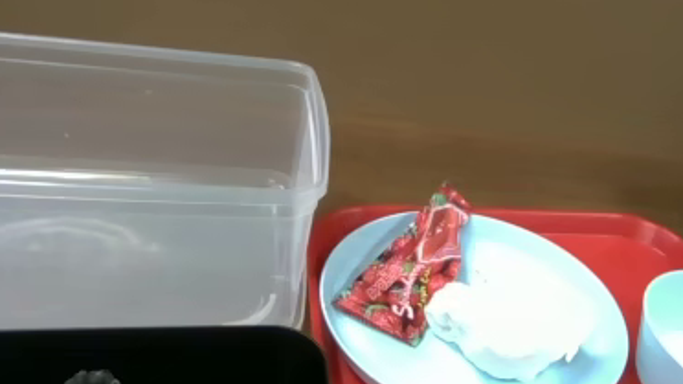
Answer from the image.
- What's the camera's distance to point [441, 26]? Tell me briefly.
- Point [441, 26] lies at roughly 56.9 cm from the camera.
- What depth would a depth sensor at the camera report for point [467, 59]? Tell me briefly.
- Point [467, 59] is at a depth of 58.6 cm.
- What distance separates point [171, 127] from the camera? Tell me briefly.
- Along the camera's viewing axis, point [171, 127] is 42.7 cm out.
